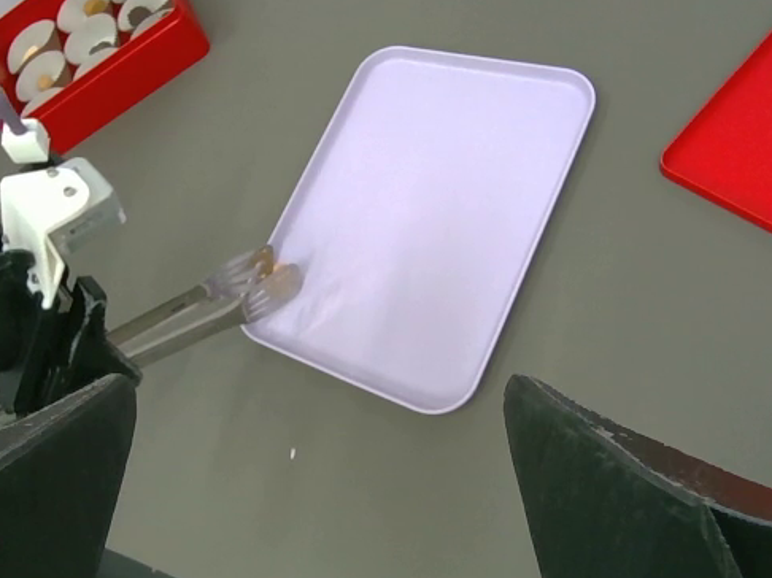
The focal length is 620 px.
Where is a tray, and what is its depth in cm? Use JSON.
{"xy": [416, 213], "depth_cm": 52.6}
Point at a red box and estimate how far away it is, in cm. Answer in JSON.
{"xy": [148, 59], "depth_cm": 67.3}
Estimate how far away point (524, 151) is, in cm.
51.0
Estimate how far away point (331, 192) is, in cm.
56.6
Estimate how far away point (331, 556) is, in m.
0.455
